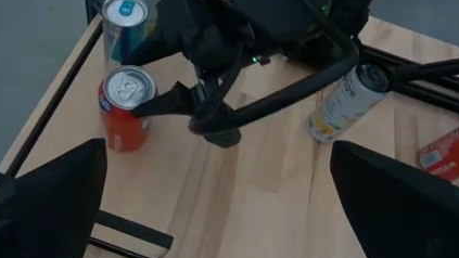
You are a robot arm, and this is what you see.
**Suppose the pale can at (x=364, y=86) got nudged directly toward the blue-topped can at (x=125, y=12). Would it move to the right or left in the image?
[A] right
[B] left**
B

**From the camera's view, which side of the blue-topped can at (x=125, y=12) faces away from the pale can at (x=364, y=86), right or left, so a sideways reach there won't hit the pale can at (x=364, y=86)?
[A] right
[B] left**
B

